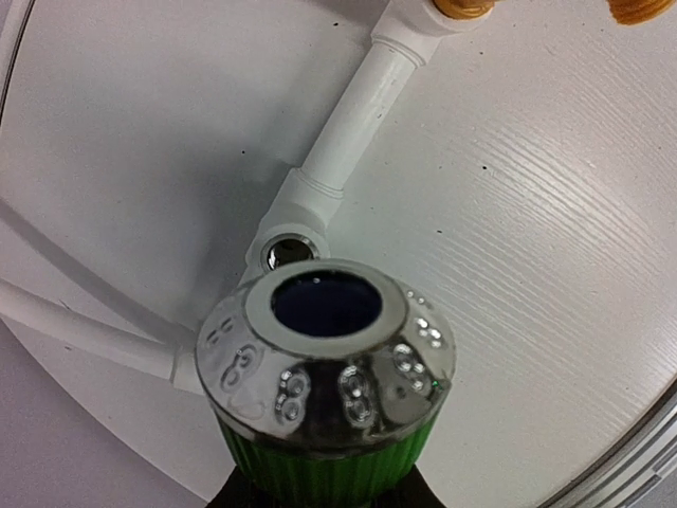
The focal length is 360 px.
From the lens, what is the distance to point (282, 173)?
0.220 m

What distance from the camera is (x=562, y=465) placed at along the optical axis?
9.03 inches

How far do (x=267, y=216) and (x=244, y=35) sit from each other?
124 mm

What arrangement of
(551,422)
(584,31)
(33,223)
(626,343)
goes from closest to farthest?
1. (584,31)
2. (626,343)
3. (551,422)
4. (33,223)

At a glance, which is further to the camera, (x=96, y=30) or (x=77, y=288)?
(x=77, y=288)

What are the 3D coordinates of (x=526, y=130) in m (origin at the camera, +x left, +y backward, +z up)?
(-0.113, -0.180, 0.068)

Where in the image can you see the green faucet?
[328,423]

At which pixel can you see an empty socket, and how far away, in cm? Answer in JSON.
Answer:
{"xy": [286, 252], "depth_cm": 17.1}

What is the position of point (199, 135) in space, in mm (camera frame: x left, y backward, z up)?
(89, -226, 76)

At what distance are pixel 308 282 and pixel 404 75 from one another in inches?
5.69

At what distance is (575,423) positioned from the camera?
21.7cm

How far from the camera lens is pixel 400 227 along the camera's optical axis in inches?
8.36

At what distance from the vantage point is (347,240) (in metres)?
0.222

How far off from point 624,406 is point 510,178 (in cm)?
21.6

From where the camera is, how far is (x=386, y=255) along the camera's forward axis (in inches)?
8.61

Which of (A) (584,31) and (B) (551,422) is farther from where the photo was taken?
(B) (551,422)

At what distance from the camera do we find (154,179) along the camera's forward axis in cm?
24.3

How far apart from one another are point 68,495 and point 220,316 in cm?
44.0

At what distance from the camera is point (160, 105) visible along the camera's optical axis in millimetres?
227
